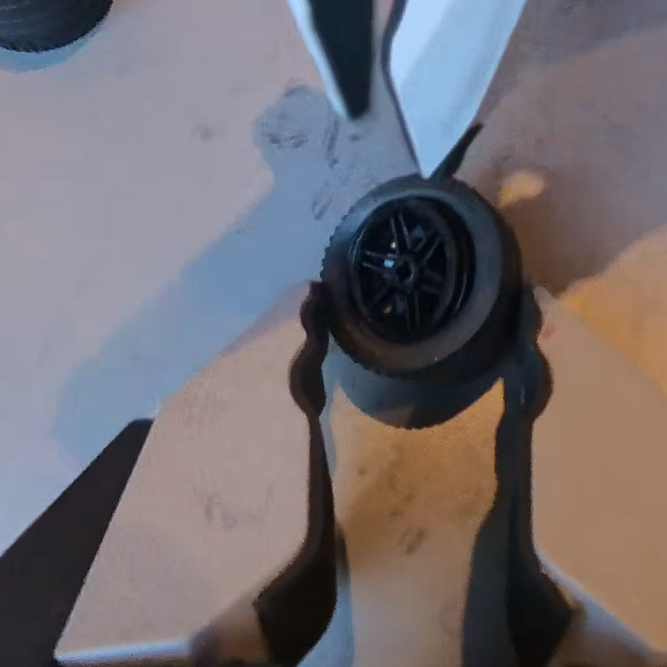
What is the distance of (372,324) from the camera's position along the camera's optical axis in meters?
0.129

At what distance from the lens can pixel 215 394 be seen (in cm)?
10.1

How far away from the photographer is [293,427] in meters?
0.093

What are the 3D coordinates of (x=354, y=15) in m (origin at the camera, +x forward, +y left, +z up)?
(0.110, -0.005, 0.056)

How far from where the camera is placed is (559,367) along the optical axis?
9.8cm

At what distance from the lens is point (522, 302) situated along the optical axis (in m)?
0.121

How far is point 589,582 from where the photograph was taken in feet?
0.212

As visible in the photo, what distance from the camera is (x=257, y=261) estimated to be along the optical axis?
16.4 cm

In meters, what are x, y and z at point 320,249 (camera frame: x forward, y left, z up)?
(0.162, 0.002, 0.022)

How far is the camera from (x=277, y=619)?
2.75 inches

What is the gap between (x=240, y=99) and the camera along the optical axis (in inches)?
6.99
